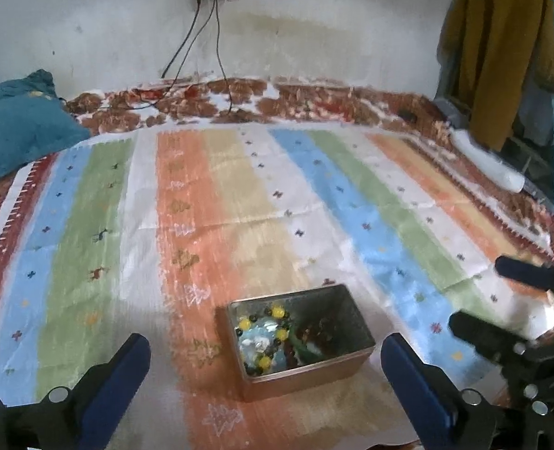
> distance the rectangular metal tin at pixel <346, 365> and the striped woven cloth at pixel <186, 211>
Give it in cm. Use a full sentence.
The rectangular metal tin at pixel <346, 365> and the striped woven cloth at pixel <186, 211> sit about 36.4 cm from each other.
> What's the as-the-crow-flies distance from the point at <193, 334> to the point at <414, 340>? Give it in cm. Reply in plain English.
Straight-line distance, the point at <193, 334> to the point at <414, 340>: 29.2 cm.
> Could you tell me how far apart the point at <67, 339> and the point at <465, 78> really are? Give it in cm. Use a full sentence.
A string stretched from the point at <67, 339> to the point at <465, 78> would measure 162.0 cm.
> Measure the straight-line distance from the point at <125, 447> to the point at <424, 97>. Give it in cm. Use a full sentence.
The actual distance between the point at <125, 447> and the point at <424, 97> is close to 158.5 cm.
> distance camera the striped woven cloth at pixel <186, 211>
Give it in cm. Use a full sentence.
The striped woven cloth at pixel <186, 211> is at a depth of 48.6 cm.
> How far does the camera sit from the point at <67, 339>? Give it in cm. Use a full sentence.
The distance from the camera to the point at <67, 339> comes out to 26.4 cm.
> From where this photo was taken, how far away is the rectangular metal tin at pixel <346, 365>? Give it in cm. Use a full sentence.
The camera sees the rectangular metal tin at pixel <346, 365> at a depth of 26.3 cm.
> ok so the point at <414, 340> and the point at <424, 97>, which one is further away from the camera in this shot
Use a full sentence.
Given the point at <414, 340> and the point at <424, 97>, the farther one from the lens is the point at <424, 97>.
